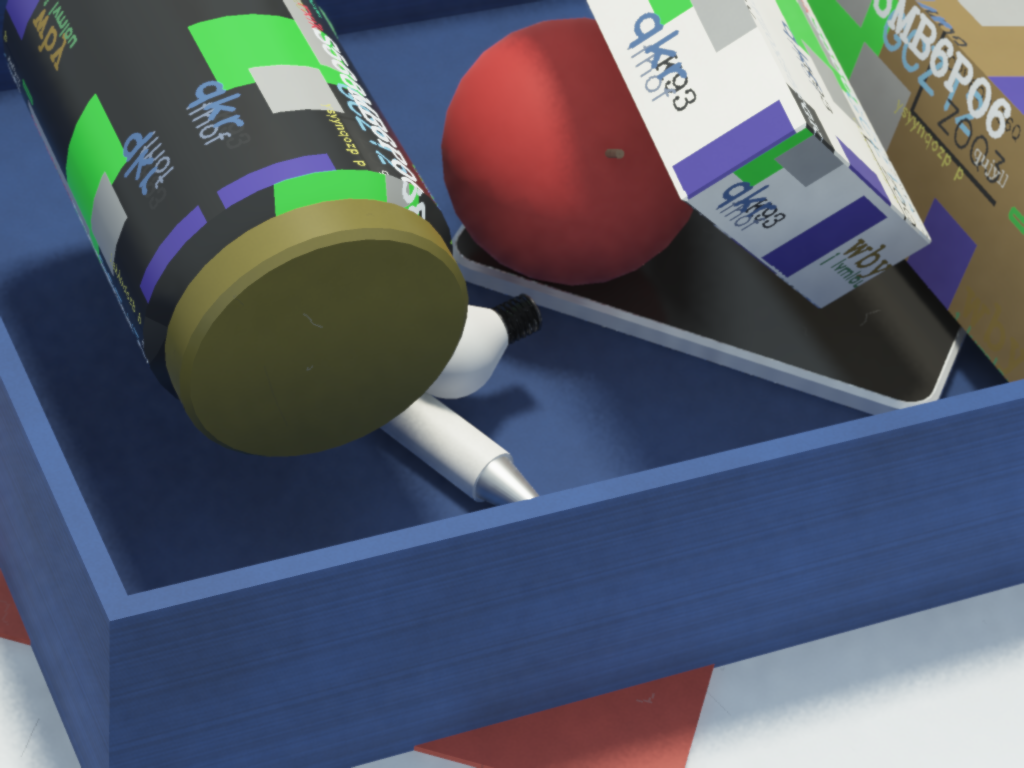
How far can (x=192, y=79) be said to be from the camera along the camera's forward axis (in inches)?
26.91

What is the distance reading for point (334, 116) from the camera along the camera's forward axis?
0.679m

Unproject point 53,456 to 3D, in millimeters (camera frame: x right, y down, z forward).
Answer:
(-108, 17, 643)

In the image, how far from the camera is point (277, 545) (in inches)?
28.71

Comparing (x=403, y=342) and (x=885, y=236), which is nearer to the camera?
(x=403, y=342)

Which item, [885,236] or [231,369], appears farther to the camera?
[885,236]

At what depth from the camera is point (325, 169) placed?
26.04 inches

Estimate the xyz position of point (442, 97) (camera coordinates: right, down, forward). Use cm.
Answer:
(-2.3, -9.4, 88.9)

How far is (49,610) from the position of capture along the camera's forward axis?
2.184 ft

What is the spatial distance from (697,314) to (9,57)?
0.700 feet

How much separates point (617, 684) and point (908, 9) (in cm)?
23.9

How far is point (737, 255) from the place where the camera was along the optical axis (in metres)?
0.829

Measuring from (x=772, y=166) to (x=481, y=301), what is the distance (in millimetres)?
143

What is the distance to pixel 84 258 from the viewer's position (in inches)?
31.88

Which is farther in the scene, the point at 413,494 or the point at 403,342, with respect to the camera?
the point at 413,494

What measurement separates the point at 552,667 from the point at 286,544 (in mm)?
88

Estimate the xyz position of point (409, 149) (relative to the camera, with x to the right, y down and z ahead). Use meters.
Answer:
(-0.033, -0.075, 0.866)

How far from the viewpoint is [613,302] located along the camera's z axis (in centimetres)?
80.7

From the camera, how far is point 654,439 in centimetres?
77.6

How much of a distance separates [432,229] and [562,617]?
0.333 feet

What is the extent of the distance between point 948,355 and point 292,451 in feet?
0.708
